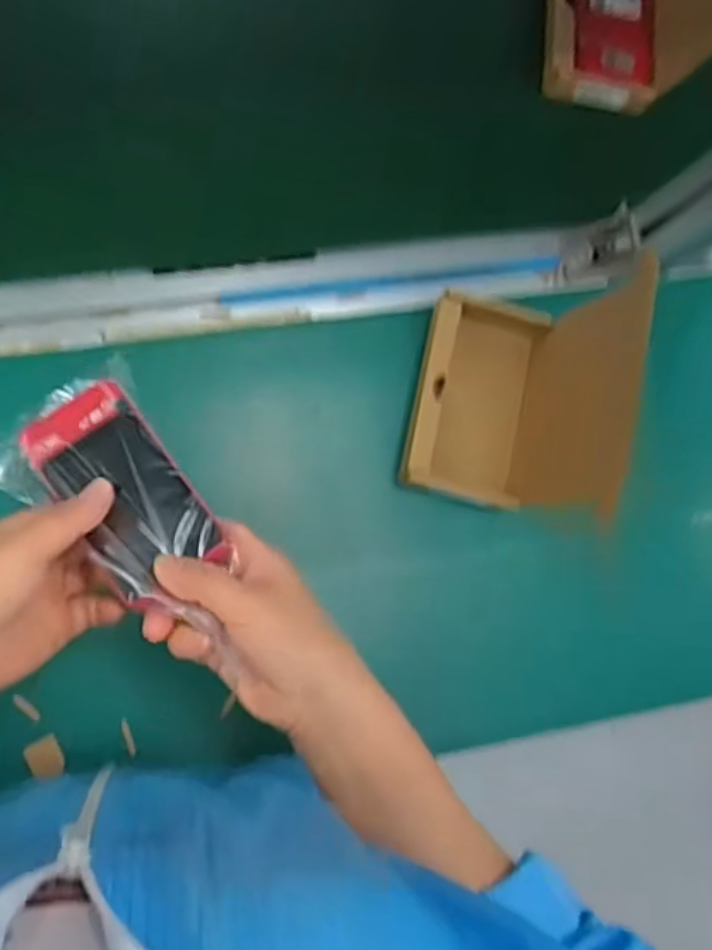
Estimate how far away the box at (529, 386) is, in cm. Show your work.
Endpoints: (643, 253), (599, 518)
True size: about 16.7 cm
Size in pixels = sqrt((643 - 599)^2 + (518 - 253)^2) = 269 px
Focal length: about 810 px
Distance from the camera = focal length * true size / size in pixels = 810 * 16.7 / 269 = 50.3 cm
